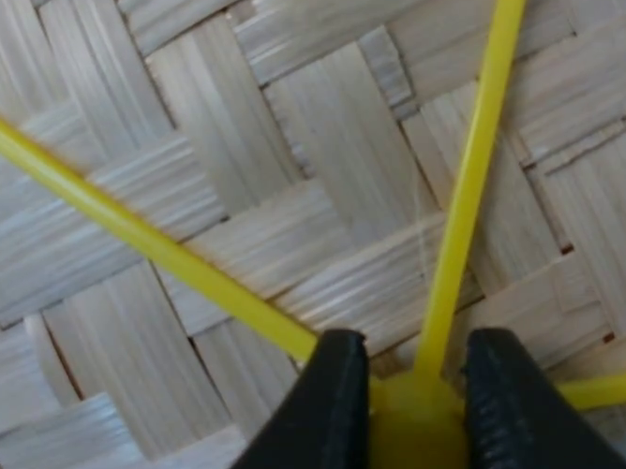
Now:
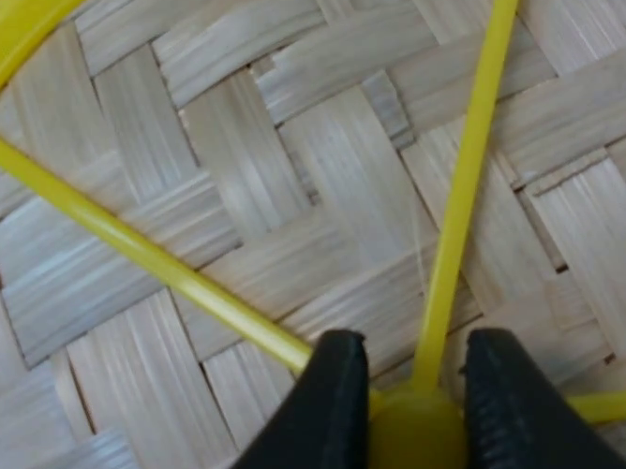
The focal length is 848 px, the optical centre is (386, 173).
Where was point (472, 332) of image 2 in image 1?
on the gripper
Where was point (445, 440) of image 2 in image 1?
on the gripper
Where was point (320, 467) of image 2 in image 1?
on the gripper
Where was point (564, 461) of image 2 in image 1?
on the gripper
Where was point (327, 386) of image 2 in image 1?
on the gripper
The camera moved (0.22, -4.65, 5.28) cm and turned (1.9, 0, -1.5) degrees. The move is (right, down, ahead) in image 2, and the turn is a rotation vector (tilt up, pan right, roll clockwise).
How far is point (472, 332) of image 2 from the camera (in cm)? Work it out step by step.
Match in image 1: it moves with the camera, so can't triangulate
Estimated depth ~ 11.4 cm
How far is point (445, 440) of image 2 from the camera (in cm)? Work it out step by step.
Match in image 1: it moves with the camera, so can't triangulate
Estimated depth ~ 10.4 cm
